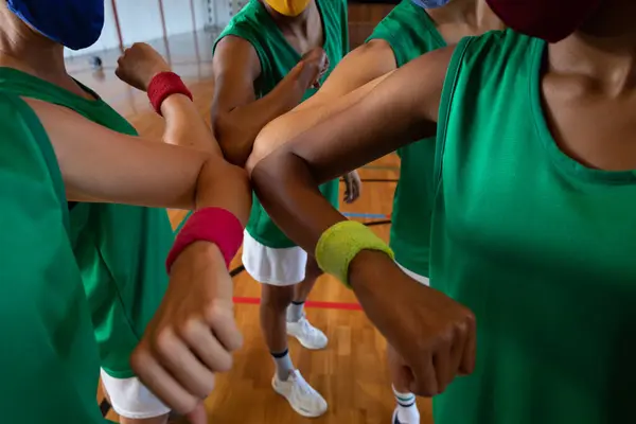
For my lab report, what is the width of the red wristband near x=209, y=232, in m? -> roughly 0.071 m
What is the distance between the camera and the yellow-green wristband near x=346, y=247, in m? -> roughly 0.826 m
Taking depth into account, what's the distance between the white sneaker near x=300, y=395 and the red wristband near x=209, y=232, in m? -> roughly 1.258 m
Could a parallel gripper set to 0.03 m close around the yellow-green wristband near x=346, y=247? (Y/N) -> N
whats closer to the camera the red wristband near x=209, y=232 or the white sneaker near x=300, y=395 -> the red wristband
